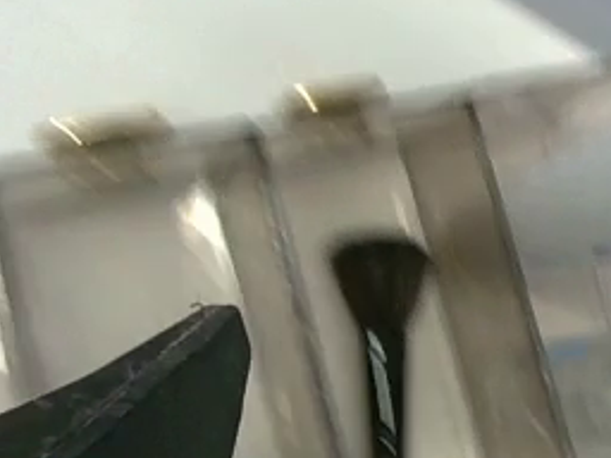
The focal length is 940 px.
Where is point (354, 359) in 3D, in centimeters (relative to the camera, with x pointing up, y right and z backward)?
(-5.1, 2.0, -37.8)

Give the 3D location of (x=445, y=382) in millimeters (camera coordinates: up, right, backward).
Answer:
(-64, 58, -388)

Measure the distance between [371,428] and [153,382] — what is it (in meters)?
0.27

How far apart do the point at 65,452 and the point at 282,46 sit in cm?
32.3

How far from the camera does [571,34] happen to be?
454 mm

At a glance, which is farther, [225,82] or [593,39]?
[593,39]

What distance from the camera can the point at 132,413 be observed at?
0.11 m

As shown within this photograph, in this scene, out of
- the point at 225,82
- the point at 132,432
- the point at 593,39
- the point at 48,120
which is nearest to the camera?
the point at 132,432

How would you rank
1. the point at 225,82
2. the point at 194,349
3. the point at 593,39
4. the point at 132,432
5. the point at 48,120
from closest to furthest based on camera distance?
the point at 132,432
the point at 194,349
the point at 48,120
the point at 225,82
the point at 593,39

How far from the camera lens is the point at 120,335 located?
0.35 m

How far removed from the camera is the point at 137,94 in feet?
1.24

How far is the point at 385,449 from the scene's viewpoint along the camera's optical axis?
372 mm

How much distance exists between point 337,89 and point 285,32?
0.03 m

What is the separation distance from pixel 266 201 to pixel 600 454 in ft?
0.53

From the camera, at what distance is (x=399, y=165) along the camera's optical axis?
0.39 meters

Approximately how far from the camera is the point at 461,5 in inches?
17.29

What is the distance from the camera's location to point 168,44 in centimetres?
38.5

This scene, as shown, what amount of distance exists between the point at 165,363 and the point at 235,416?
3.3cm

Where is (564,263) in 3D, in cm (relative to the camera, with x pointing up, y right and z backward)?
(-1.3, 9.8, -34.6)

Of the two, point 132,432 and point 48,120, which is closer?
point 132,432

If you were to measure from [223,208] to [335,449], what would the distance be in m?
0.10

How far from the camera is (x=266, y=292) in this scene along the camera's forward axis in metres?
0.37
